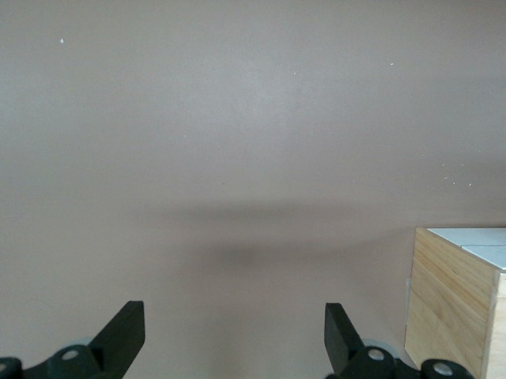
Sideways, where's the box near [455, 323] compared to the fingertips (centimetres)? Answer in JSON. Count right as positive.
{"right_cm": 30.8}
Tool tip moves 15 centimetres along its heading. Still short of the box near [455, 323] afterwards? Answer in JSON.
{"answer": true}
